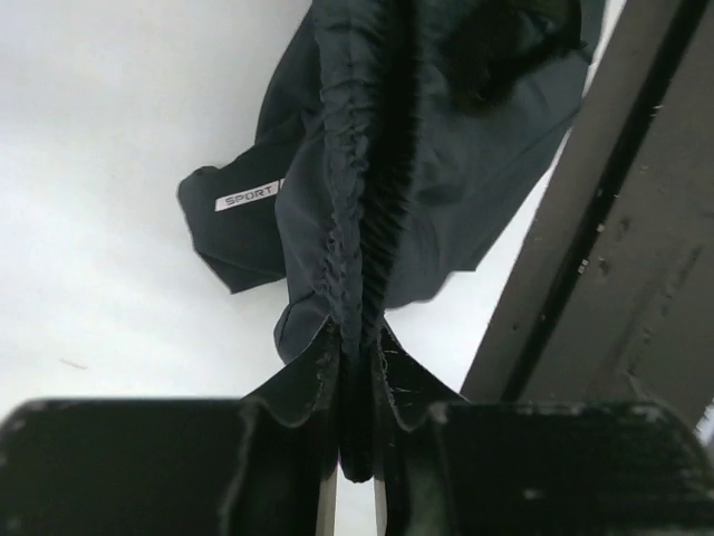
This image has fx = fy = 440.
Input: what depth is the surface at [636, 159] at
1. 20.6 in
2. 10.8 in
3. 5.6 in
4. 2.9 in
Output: 2
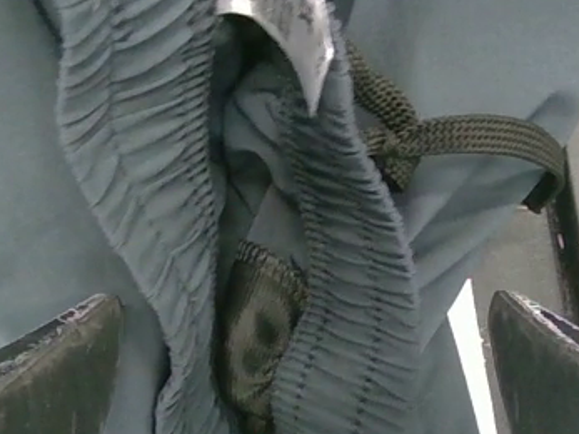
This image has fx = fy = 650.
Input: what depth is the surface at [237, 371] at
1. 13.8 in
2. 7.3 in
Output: 2
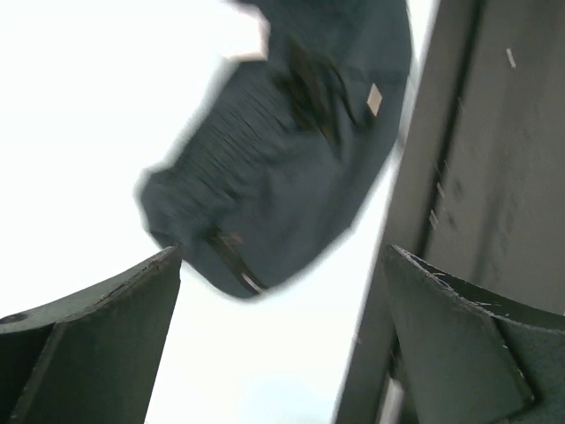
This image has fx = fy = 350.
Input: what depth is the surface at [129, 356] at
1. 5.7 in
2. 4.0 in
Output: 2
